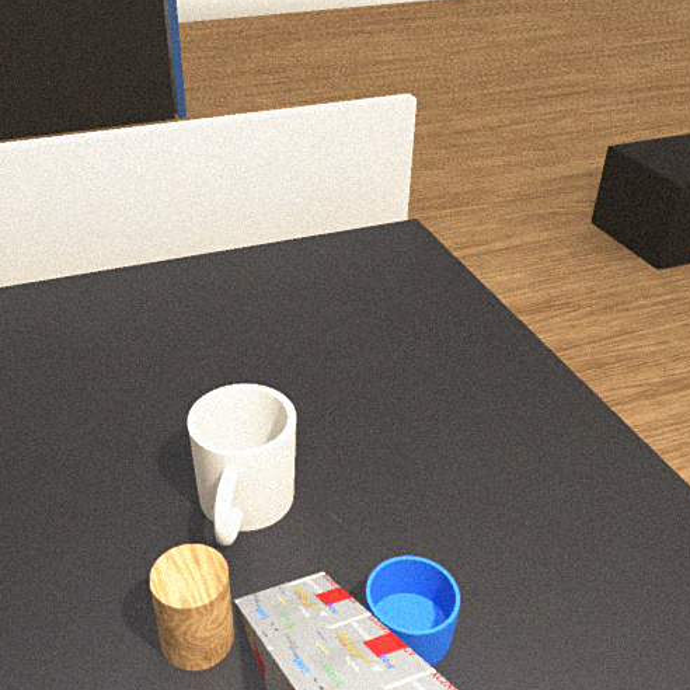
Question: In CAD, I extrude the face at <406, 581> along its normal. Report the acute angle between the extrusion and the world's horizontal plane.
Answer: 2 degrees

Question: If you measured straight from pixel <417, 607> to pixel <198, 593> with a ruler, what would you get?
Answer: 14.1cm

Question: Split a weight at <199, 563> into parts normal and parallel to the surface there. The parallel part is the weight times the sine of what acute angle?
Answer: 0 degrees

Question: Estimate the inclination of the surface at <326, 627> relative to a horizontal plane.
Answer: 33 degrees

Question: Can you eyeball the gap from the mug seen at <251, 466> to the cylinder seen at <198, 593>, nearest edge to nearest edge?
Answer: 2.4cm

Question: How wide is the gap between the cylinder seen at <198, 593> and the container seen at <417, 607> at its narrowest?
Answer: 7.9cm

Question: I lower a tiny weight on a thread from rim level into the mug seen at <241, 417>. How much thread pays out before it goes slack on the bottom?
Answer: 6.9cm

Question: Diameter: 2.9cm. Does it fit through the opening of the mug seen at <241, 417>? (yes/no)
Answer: yes

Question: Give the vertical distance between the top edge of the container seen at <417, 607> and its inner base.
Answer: 3.1cm

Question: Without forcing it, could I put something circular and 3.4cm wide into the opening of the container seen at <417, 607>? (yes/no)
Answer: yes

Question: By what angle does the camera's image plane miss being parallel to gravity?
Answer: 36 degrees

